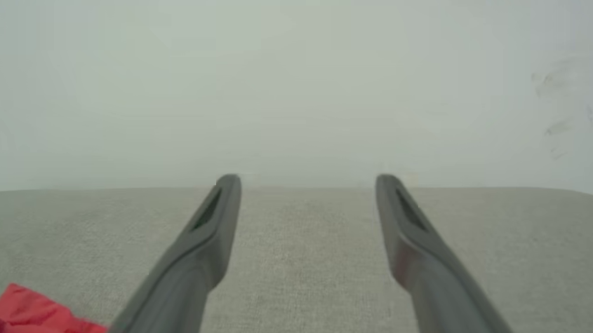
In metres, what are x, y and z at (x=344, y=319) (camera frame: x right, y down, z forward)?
(0.038, 0.119, 0.267)

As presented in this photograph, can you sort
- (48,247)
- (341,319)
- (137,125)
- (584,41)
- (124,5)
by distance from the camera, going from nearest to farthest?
(341,319) → (48,247) → (584,41) → (124,5) → (137,125)

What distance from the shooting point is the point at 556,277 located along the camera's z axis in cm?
29.5

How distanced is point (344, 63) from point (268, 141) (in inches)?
8.34

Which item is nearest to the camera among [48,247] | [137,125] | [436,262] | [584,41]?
[436,262]

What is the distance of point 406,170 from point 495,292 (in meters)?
0.41

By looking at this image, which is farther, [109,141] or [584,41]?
[109,141]

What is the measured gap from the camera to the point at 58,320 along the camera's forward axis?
0.26 metres

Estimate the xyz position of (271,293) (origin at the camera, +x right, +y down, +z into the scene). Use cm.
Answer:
(-2.2, 10.9, 29.7)

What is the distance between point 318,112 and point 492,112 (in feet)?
1.03

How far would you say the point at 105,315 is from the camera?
289mm

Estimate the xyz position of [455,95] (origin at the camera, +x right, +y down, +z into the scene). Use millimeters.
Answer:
(284, -128, 604)

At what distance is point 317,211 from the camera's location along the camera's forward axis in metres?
0.42

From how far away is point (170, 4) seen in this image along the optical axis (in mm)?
616

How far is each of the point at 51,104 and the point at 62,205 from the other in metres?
0.36

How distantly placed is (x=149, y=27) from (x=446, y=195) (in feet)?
1.93

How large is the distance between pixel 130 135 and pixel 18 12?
31.7cm

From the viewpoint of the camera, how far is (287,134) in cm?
68.0

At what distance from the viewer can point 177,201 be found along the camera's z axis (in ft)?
1.58

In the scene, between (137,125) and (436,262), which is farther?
(137,125)

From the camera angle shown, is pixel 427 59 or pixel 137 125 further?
pixel 137 125

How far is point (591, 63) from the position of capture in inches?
21.47

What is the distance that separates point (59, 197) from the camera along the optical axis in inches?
21.02
